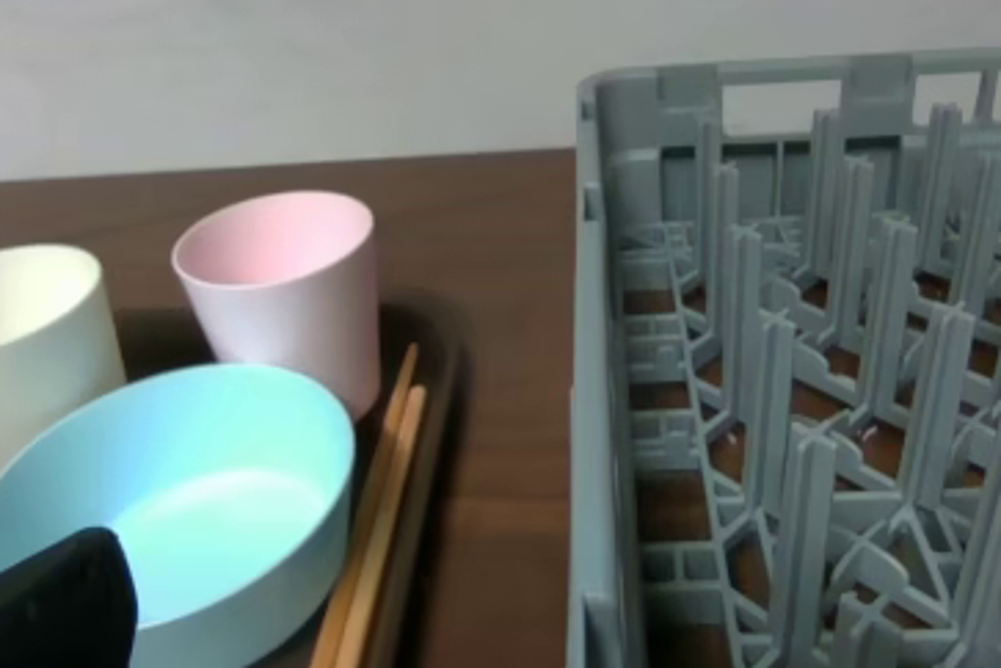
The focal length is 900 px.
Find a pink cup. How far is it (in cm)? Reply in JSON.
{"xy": [279, 249], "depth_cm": 37.5}
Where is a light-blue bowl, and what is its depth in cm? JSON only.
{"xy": [194, 462], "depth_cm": 33.4}
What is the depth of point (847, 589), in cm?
28.0
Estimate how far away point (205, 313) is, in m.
0.327
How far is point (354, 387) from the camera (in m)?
0.366
